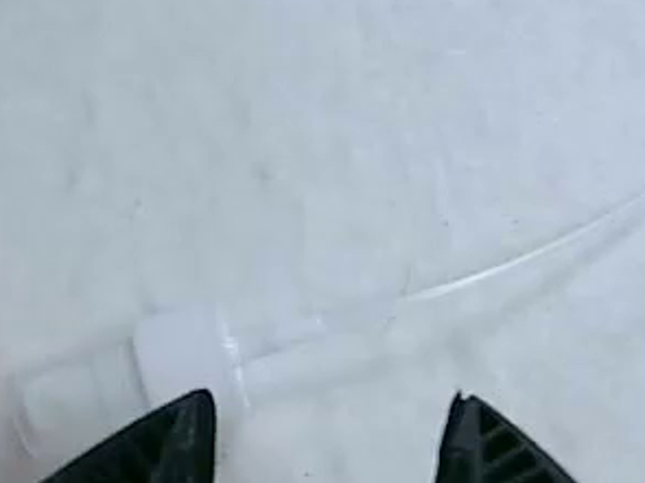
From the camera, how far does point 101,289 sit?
0.714ft

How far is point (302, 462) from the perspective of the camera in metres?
0.196

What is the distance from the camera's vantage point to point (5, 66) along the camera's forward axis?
25.2 centimetres

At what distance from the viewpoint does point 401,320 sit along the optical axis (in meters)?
0.213

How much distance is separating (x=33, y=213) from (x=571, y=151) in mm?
126

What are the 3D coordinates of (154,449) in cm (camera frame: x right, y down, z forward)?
(-2.2, 2.8, 12.9)

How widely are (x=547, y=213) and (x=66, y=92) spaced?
120mm

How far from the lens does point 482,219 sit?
227 mm

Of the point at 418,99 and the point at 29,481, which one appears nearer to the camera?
the point at 29,481

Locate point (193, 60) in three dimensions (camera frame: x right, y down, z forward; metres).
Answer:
(-0.033, -0.046, 0.252)

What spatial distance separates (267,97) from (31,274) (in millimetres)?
72

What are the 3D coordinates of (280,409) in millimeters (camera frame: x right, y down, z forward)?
(-9, 35, 202)

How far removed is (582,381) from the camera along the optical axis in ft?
0.674

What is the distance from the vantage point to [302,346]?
8.26 inches

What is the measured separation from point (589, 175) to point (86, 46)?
0.129m

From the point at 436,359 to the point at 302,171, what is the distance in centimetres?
5.7

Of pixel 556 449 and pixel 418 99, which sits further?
pixel 418 99

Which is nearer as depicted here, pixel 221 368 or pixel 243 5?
pixel 221 368

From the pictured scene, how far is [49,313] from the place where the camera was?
214 millimetres

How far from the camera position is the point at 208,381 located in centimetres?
20.3
